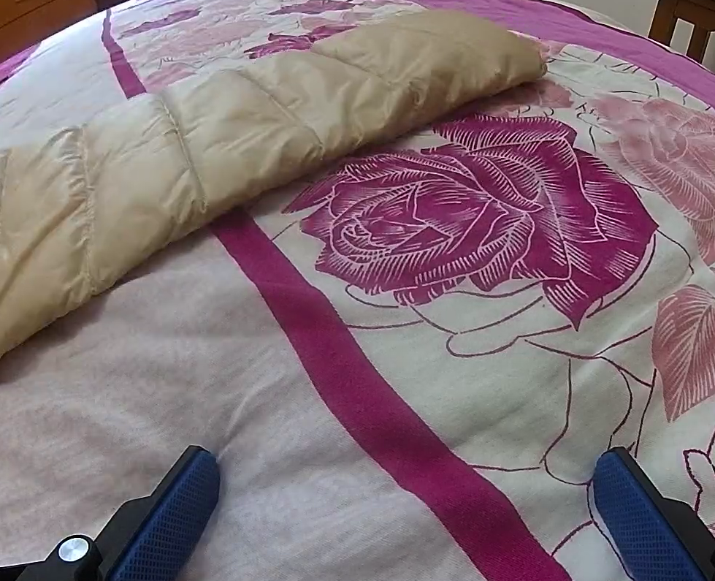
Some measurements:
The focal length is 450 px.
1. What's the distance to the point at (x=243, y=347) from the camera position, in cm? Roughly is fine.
12 cm
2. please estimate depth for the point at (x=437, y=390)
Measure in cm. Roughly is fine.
10 cm
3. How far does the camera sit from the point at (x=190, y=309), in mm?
130 mm
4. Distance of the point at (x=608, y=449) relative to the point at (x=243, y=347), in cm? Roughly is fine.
10 cm
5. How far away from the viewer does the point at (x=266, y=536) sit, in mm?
84 mm
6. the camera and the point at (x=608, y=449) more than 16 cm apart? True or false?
false
